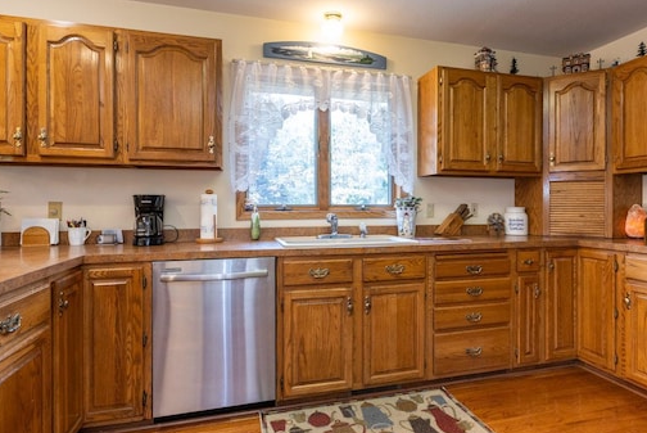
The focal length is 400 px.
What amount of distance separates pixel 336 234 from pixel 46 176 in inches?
72.4

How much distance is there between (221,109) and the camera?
8.00 ft

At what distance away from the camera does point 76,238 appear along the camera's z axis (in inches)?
94.4

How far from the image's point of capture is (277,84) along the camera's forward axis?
2764mm

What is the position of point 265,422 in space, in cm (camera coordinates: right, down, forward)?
(-31, 109, 214)

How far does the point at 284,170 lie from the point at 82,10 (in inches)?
62.1

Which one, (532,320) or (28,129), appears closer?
(28,129)

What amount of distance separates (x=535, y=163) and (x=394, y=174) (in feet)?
3.62

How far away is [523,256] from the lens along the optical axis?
8.53 feet

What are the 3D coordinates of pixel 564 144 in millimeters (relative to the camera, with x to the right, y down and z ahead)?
(1802, -538, 2892)

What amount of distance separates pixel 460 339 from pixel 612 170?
164 centimetres

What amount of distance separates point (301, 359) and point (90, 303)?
1.11 metres

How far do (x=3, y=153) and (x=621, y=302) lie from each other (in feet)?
11.9

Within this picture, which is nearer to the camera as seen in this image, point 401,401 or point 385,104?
point 401,401

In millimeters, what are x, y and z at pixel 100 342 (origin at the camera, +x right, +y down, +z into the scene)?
(-1090, 617, 2013)

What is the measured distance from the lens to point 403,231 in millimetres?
2895

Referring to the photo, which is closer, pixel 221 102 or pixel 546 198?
pixel 221 102

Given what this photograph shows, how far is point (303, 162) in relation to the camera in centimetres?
290

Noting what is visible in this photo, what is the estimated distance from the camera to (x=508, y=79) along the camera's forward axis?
2.89 m

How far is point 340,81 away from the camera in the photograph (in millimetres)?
2838

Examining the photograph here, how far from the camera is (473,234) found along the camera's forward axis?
317 cm
